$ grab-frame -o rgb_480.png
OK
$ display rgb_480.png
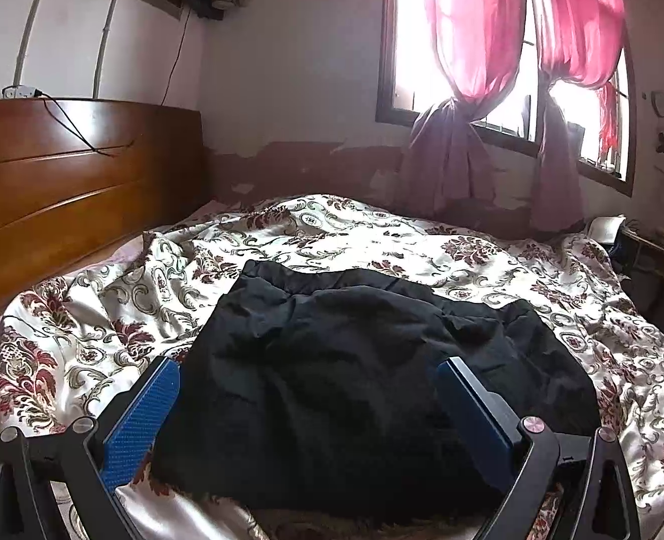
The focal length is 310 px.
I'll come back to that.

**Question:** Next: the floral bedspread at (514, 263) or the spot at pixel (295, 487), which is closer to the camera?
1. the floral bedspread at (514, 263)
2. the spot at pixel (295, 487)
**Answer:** 2

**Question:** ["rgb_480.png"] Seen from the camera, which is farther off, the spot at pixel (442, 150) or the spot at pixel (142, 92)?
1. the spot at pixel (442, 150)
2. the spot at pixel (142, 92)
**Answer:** 1

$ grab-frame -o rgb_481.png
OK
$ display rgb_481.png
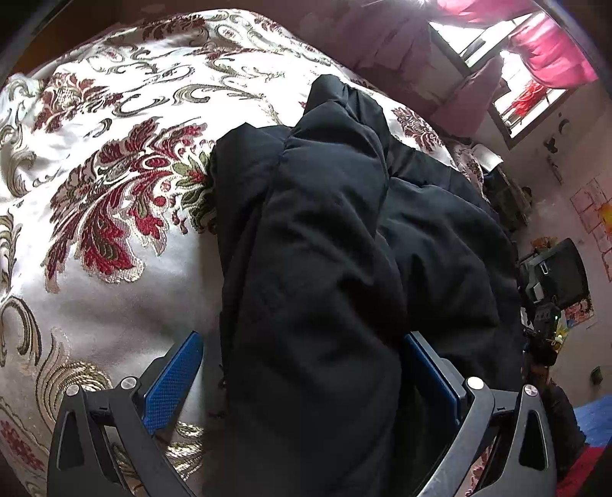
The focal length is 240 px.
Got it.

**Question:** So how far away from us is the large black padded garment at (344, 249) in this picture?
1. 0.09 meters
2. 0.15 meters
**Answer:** 1

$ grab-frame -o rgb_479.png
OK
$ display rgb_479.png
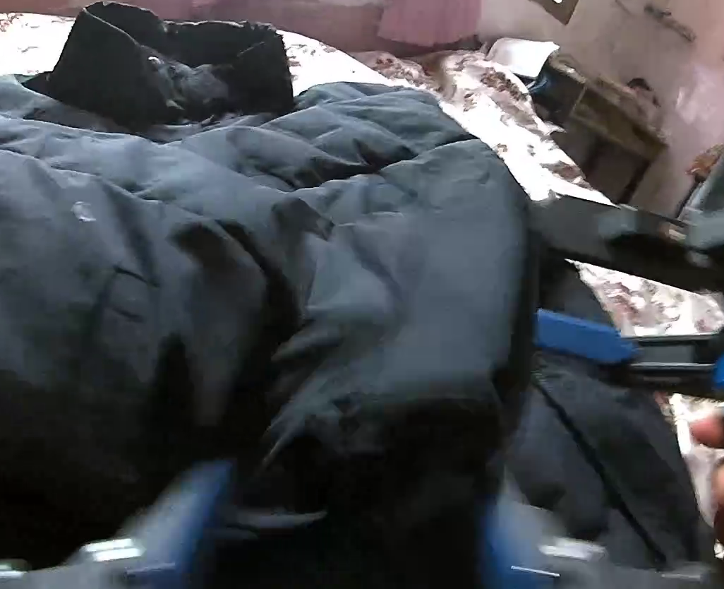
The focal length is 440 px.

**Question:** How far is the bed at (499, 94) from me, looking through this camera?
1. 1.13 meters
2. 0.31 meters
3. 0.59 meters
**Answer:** 1

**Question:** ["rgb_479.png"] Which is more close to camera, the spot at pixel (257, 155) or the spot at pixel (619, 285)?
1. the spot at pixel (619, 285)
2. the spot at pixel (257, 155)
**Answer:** 2

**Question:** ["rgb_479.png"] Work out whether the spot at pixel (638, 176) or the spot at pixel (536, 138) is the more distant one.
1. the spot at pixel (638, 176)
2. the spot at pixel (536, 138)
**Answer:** 1

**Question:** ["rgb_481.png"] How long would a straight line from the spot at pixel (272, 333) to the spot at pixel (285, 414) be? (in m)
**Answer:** 0.03 meters

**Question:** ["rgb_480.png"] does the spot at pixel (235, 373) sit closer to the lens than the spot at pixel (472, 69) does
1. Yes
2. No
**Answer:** 1

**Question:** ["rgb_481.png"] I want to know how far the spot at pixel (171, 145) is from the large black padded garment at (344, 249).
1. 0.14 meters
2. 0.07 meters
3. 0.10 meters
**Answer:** 1

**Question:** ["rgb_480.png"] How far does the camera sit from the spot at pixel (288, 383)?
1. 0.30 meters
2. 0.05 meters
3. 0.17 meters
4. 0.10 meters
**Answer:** 1

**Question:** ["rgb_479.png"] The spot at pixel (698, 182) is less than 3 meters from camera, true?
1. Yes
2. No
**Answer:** 1

